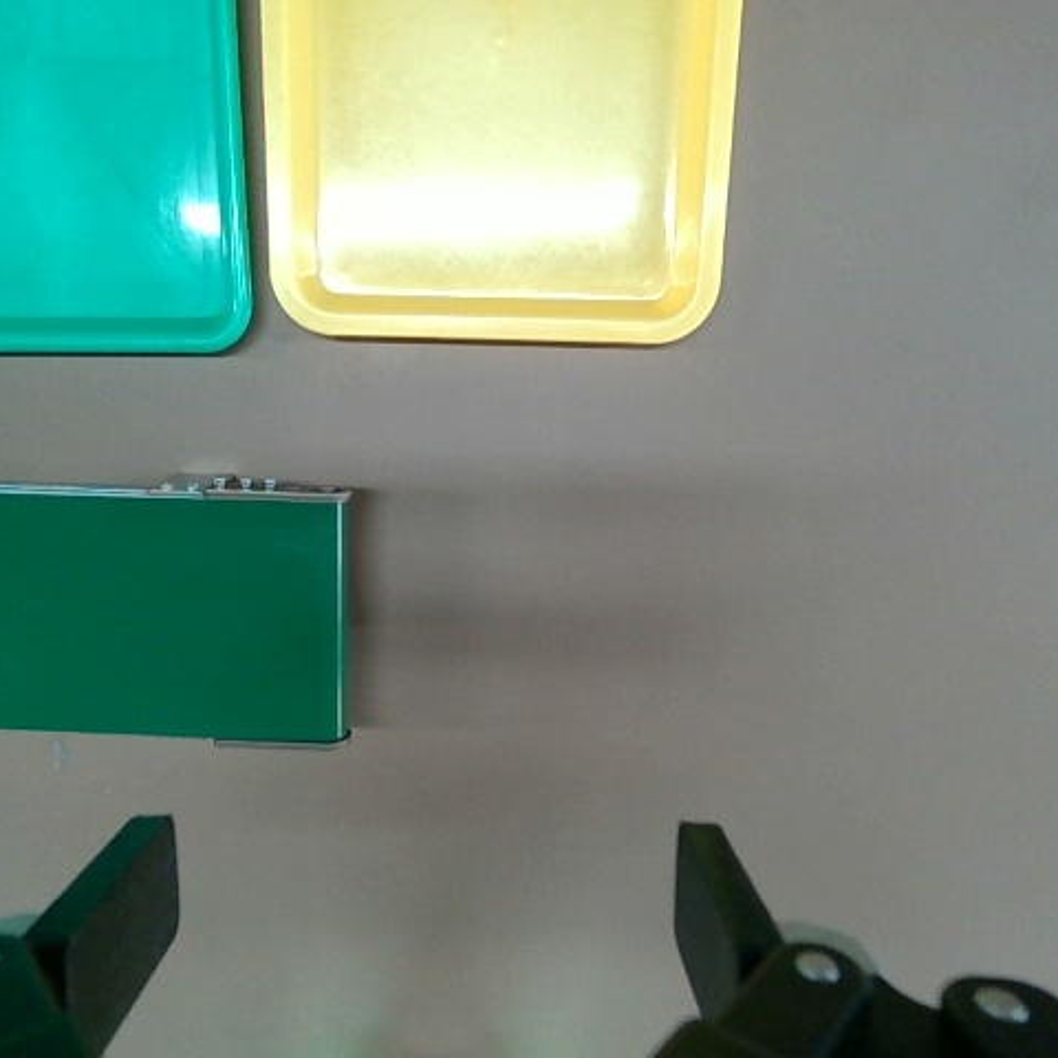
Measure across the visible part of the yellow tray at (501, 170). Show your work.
Actual size ≈ 26.6 cm
Edge pixels: (270, 171), (728, 171)
Size in the image = 728 - 270 = 458 px
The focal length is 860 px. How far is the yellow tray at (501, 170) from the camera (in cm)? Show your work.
Depth = focal length · actual size / size in the image = 860 · 26.6 / 458 = 49.9 cm
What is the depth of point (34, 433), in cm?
54.7
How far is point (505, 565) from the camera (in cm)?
56.5
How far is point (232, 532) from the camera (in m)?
0.493
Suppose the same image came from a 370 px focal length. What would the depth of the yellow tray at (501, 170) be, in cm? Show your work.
Depth = focal length · actual size / size in the image = 370 · 26.6 / 458 = 21.5 cm
